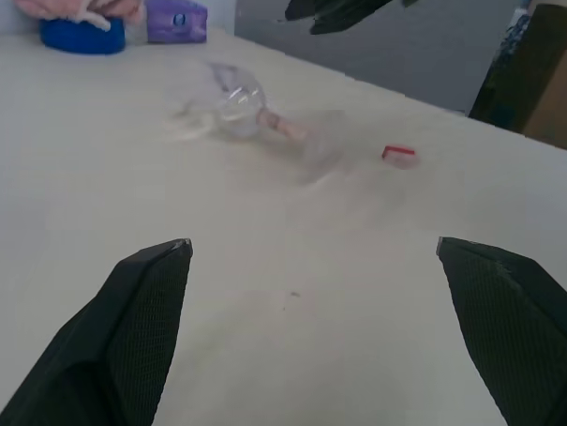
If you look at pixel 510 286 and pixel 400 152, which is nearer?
pixel 510 286

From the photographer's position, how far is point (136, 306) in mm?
67

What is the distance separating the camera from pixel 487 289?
0.078m

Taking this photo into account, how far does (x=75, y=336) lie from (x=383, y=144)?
40.2cm

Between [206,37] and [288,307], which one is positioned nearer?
[288,307]

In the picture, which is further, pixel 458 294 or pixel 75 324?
pixel 458 294

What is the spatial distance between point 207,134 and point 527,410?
35.7 cm

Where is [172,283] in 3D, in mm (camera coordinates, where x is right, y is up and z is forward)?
(-26, -17, 88)

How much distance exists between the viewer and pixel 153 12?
0.651 m

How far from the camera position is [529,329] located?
0.215 ft

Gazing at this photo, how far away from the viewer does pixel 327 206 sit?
305 millimetres

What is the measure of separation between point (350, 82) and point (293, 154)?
0.334 metres

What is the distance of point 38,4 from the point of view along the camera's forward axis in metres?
0.522

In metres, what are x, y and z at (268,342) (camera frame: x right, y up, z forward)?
(-0.008, -0.066, 0.189)

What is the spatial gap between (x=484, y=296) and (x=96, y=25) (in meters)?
0.627

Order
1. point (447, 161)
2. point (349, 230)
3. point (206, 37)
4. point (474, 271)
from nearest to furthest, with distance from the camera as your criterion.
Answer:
point (474, 271)
point (349, 230)
point (447, 161)
point (206, 37)

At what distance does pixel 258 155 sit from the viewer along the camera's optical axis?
1.181 ft

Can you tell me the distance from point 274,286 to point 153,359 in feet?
0.501

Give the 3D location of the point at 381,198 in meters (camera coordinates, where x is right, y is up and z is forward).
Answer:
(0.086, 0.013, 0.327)

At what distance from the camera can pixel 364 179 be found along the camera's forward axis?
350mm

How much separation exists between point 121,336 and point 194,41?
2.525ft

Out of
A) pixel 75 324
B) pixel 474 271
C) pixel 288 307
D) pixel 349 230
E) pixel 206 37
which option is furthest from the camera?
pixel 206 37

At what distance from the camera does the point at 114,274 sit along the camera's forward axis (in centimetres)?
7.5
